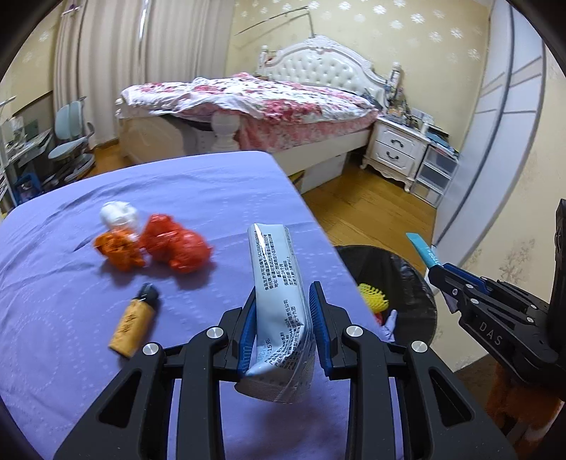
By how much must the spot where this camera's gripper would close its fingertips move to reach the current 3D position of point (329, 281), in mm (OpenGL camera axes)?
(46, -9, -81)

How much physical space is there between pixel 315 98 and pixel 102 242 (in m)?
1.381

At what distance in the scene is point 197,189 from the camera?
30.6 cm

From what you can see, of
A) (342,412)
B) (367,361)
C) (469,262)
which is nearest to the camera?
(367,361)

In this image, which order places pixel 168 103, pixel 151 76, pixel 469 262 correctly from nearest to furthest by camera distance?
pixel 469 262 → pixel 168 103 → pixel 151 76

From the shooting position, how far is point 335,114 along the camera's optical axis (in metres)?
1.081

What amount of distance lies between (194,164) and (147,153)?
1.228 m

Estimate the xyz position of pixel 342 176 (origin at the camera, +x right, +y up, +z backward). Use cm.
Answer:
(49.4, 52.7, -176.4)

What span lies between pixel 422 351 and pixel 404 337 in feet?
1.249

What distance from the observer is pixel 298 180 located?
1.198 m

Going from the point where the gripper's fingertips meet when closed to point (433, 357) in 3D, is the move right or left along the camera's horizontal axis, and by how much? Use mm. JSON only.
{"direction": "right", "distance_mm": 54}

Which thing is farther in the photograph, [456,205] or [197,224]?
[456,205]

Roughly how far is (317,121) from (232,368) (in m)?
1.116

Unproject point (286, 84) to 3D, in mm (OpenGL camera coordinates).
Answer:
(21, 1461, -1693)

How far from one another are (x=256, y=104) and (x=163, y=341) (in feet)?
2.582

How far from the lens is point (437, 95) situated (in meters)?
1.415

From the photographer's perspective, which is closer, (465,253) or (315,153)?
(465,253)

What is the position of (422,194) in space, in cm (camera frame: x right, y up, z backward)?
(130.4, 40.9, -172.6)

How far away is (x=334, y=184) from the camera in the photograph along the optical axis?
1.625m

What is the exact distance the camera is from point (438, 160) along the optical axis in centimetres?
149.8

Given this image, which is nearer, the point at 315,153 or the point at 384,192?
the point at 315,153

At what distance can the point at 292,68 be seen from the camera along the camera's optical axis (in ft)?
6.945

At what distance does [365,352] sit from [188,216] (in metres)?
0.256

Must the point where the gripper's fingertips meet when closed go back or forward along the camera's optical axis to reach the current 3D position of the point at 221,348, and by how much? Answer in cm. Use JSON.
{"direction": "back", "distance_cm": 5.8}

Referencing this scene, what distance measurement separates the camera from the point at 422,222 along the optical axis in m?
1.461

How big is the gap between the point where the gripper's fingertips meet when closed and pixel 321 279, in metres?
0.090

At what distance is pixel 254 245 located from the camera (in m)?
0.116
